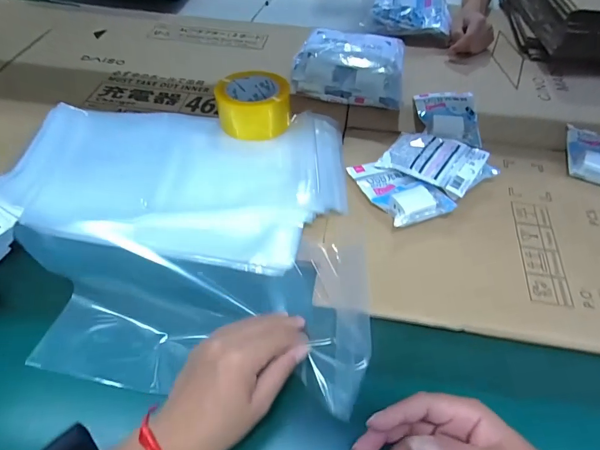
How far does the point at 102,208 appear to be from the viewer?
18.02 inches

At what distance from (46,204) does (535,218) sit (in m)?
0.613

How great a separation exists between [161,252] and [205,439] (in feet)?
0.708

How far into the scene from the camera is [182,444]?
0.880 ft

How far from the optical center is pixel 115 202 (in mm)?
466

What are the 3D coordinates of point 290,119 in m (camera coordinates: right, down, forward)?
(-0.014, -0.163, 0.582)

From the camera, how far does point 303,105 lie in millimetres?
628

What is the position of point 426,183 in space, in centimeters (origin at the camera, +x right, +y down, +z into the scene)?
(16.8, -5.5, 48.5)

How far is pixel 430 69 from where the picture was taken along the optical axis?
2.260 ft

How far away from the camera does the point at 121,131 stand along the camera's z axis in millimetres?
560

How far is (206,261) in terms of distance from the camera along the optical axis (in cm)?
43.5

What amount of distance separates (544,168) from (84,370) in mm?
633

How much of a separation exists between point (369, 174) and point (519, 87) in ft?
1.215

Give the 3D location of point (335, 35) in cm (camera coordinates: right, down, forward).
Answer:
(6.1, -31.8, 62.6)

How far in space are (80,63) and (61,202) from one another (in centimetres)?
35.2

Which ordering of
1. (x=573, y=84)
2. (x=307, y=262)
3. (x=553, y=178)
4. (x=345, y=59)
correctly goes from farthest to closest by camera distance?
(x=573, y=84) → (x=345, y=59) → (x=553, y=178) → (x=307, y=262)

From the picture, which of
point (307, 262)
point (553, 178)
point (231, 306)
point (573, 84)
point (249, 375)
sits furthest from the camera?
point (573, 84)

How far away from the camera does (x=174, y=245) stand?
1.439ft

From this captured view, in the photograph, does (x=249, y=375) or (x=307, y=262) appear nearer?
(x=249, y=375)

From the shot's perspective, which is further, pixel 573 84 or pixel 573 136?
pixel 573 84

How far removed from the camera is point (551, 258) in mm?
435

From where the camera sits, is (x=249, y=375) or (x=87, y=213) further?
(x=87, y=213)

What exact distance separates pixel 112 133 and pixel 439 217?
0.473 meters
